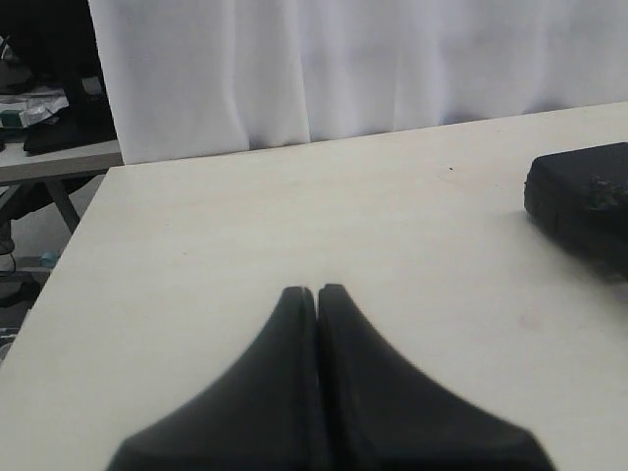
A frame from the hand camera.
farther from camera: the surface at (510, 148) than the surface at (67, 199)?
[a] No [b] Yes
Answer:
[a] No
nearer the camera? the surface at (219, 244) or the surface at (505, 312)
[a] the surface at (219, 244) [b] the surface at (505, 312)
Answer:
[b] the surface at (505, 312)
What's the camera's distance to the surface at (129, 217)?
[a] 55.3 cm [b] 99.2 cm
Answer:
[a] 55.3 cm
